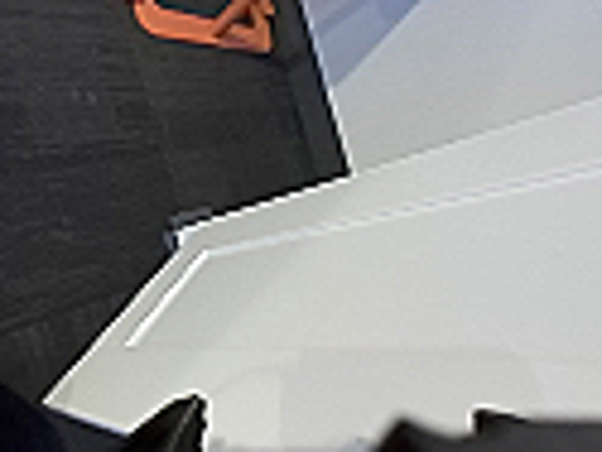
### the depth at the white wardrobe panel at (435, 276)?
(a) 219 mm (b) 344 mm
b

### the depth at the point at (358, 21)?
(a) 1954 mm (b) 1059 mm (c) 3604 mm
b

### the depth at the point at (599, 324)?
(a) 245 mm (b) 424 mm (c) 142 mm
a

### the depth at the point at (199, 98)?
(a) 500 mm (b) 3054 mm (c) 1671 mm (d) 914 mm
d

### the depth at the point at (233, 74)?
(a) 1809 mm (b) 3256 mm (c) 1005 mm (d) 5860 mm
c

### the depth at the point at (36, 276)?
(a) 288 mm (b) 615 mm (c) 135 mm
b

